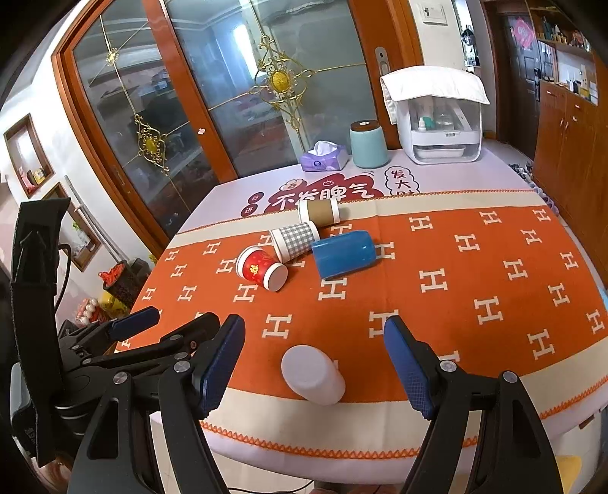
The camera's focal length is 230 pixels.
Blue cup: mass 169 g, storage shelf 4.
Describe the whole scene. Several cups lie on their sides on a table covered with an orange, cream and pale patterned cloth, with black gripper parts in the foreground. A tissue pack, a teal container and a clear-and-white storage box stand at the far end of the table. Behind them are wood-framed glass doors with gold-coloured ornaments, and a wooden cabinet is off to the right.
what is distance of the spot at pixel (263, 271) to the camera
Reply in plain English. I'd estimate 0.404 meters.
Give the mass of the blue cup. 169 g
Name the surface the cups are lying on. A table covered with a patterned cloth
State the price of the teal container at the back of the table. The photo doesn't show what the teal container costs, so I can't tell.
